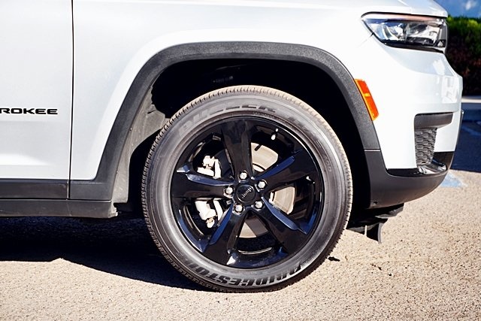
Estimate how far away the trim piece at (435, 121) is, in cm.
360.6
